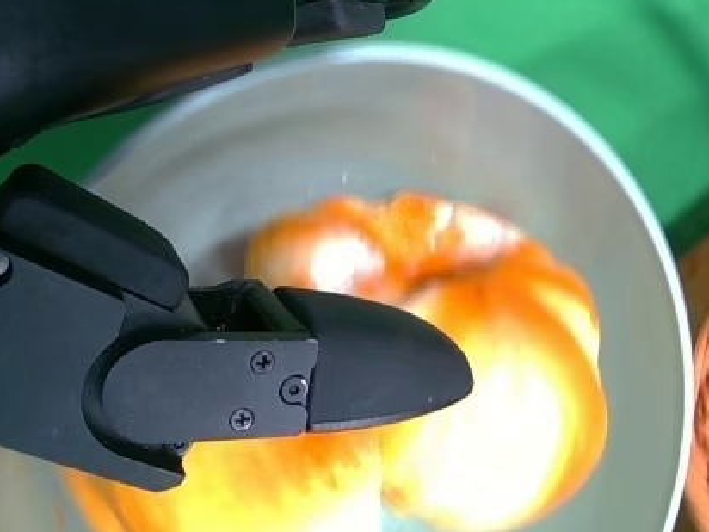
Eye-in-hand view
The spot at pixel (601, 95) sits 28.8 centimetres from the camera.
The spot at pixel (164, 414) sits 10.3 centimetres from the camera.
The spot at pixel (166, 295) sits 10.3 centimetres from the camera.
